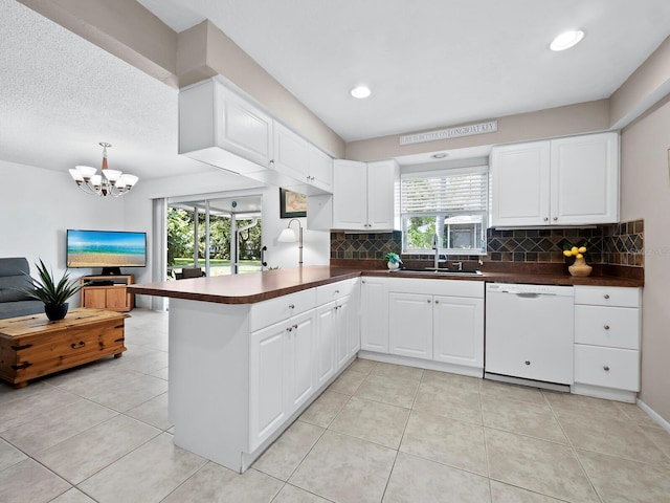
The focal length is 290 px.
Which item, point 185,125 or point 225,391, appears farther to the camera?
point 185,125

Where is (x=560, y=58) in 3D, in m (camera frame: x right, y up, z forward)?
(1.51, 1.29, 1.96)

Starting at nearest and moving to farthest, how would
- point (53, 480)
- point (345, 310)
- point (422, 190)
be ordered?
1. point (53, 480)
2. point (345, 310)
3. point (422, 190)

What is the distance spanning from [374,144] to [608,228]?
2383 mm

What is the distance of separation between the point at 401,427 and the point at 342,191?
7.72ft

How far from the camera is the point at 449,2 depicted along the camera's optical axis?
5.07 ft

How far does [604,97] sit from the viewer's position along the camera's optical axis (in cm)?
243

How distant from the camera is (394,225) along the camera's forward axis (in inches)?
130

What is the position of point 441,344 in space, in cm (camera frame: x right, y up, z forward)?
(97, -85, 269)

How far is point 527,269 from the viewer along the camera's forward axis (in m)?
2.96

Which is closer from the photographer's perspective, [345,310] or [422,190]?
[345,310]

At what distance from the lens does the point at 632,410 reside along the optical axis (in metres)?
2.10

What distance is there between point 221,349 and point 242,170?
1.35 meters

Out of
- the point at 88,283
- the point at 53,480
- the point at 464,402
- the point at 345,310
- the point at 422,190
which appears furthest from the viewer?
the point at 88,283

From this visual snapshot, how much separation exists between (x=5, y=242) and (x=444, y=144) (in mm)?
6318

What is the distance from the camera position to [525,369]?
243 centimetres

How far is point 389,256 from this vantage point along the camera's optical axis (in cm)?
323

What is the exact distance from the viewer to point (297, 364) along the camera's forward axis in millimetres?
1889

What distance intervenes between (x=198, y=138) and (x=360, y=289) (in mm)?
1948

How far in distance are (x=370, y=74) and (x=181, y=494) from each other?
2744 mm

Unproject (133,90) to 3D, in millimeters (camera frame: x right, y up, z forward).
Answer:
(-1708, 1362, 2482)

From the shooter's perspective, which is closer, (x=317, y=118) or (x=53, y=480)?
(x=53, y=480)

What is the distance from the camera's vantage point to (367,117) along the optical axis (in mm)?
2879
